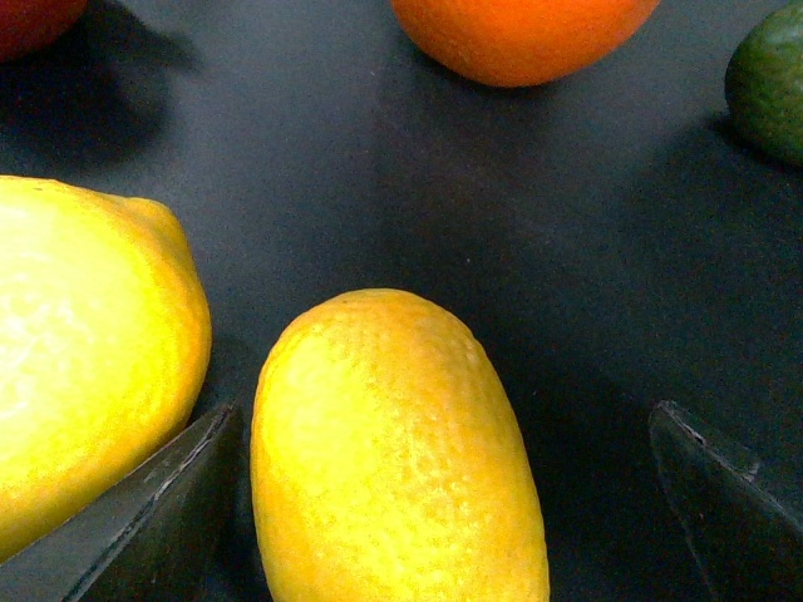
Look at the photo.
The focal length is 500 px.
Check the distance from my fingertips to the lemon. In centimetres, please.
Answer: approx. 2.6 centimetres
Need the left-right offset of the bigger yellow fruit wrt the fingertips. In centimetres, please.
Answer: left: 5.6 centimetres
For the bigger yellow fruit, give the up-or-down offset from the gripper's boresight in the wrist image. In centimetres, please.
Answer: up: 2.6 centimetres
